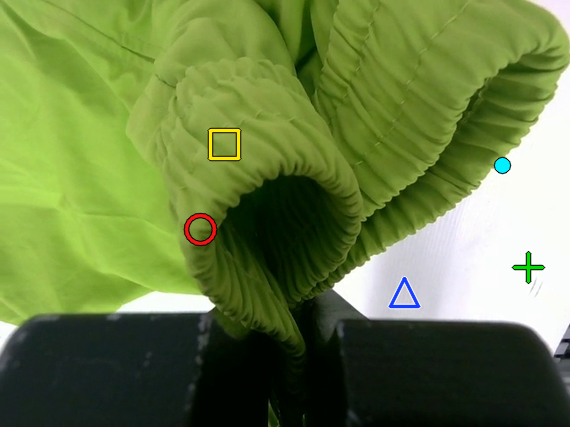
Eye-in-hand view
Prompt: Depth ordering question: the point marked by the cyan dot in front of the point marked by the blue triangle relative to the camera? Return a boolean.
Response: true

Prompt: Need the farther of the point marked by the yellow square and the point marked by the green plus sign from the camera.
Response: the point marked by the green plus sign

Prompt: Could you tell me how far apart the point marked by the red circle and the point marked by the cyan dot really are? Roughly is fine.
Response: 14 inches

